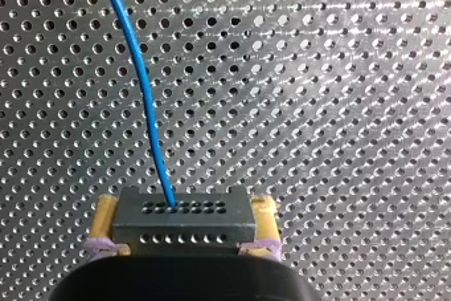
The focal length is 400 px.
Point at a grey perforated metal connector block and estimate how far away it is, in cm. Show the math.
Pixel: (204, 226)
Edge pixels: (114, 220), (254, 220)
Span in the image = 254 - 114 = 140 px
Physical span: about 3.9 cm
Distance = focal length * physical span / span in the image = 400 * 3.9 / 140 = 11.1 cm
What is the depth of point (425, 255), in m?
0.42
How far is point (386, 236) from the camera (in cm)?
41.0
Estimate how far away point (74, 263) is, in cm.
44.5
